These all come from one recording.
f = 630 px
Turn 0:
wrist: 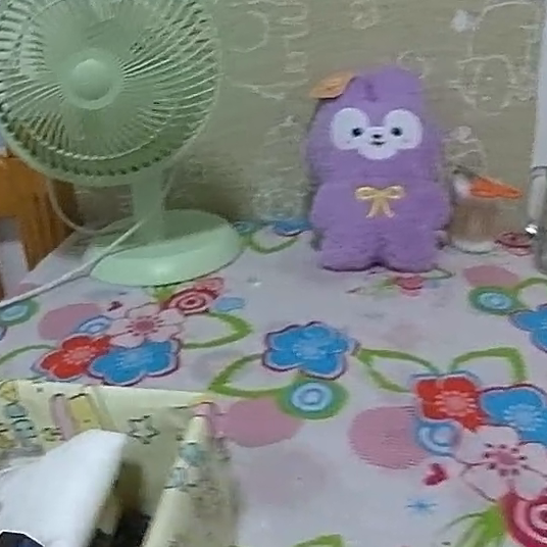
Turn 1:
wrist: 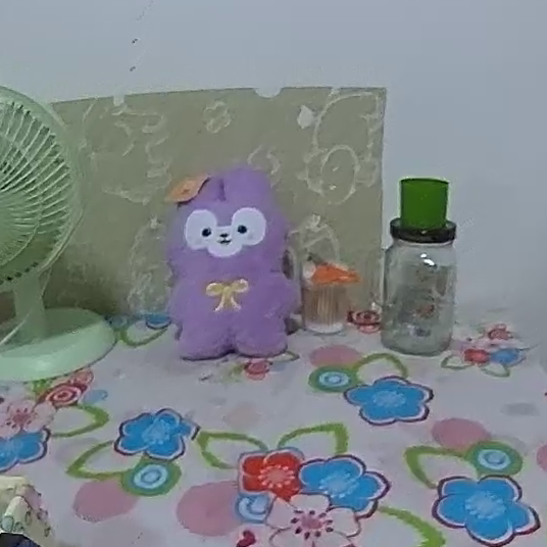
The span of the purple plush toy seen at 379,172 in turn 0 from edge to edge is 13.9cm.
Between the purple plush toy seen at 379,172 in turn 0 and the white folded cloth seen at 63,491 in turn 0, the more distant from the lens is the purple plush toy.
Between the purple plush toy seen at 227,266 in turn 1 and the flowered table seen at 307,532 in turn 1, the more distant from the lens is the purple plush toy.
